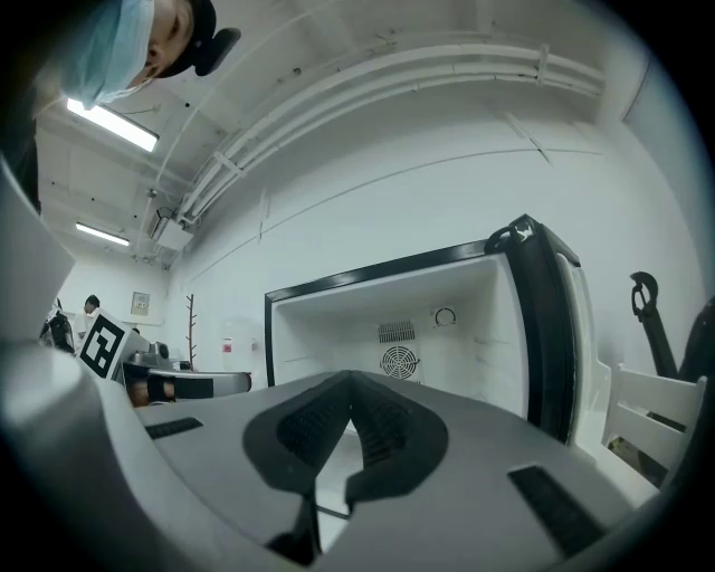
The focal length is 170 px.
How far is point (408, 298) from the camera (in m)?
0.31
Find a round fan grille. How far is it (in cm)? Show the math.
Position in the image: (398, 362)
Edges: (383, 356), (415, 368)
Size in pixels = √((415 - 383)² + (368 - 356)²) = 34 px
Real size ≈ 7.9 cm
Depth = focal length · real size / size in pixels = 170 · 7.9 / 34 = 39.5 cm
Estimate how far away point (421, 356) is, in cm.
35.9
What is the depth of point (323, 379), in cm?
10.0
